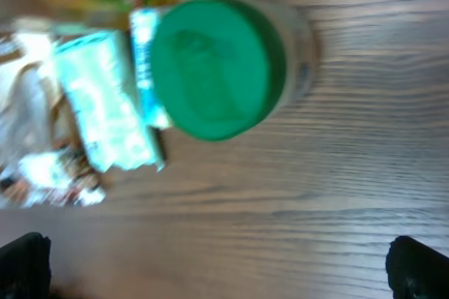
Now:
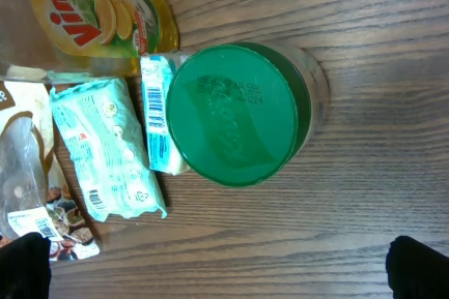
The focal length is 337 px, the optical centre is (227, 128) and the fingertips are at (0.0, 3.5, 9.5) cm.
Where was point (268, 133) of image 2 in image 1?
[240, 90]
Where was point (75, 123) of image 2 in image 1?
[77, 76]
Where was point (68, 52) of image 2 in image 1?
[55, 3]
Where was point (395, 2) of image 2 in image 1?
out of view
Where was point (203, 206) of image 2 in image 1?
[197, 162]
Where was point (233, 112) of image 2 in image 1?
[209, 68]
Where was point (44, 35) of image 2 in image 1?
out of view
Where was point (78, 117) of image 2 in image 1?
[80, 70]
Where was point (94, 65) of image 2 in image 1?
[87, 18]
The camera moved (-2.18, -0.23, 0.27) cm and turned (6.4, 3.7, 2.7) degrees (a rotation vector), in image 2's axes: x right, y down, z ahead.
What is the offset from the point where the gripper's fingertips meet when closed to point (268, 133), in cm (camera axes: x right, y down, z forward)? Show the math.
Same point in image 1: (240, 90)
Lens distortion: small
With the camera's turn undone = (240, 90) rotated by (-6.4, -3.7, -2.7) degrees = (217, 128)
Shift in x = 217 - 268 = -51 px
Pixels from centre = 217 - 227 = -10 px
Depth = (focal length × move right - pixels from centre × move ahead) / shift = (337 × (-2.18) - (-10) × 0.27) / (-51) = (-734.66 - (-2.7)) / (-51) = -731.96 / (-51) = 14.4 cm
Right of the camera = (x - centre x) × depth / focal length = (268 - 227) × 14.4 / 337 = 1.8 cm
Down from the camera = (y - centre y) × depth / focal length = (133 - 128) × 14.4 / 337 = 0.2 cm
Offset = (right, down, depth) - fingertips = (1.8, 0.2, 14.4) - (0.0, 3.5, 9.5) = (1.8, -3.3, 4.9) cm
Between the fingers? no
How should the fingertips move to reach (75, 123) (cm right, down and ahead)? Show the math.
Same point in image 1: (77, 76)
Lens distortion: small
With the camera's turn undone = (77, 76) rotated by (-6.4, -3.7, -2.7) degrees = (50, 121)
Shift in x = 50 - 75 = -25 px
Pixels from centre = 50 - 227 = -177 px
Depth = (focal length × move right - pixels from centre × move ahead) / shift = (337 × (-2.18) - (-177) × 0.27) / (-25) = (-734.66 - (-47.79)) / (-25) = -686.87 / (-25) = 27.5 cm
Right of the camera = (x - centre x) × depth / focal length = (75 - 227) × 27.5 / 337 = -12.4 cm
Down from the camera = (y - centre y) × depth / focal length = (123 - 128) × 27.5 / 337 = -0.4 cm
Offset = (right, down, depth) - fingertips = (-12.4, -0.4, 27.5) - (0.0, 3.5, 9.5) = (-12.4, -3.9, 18.0) cm
Between the fingers? no
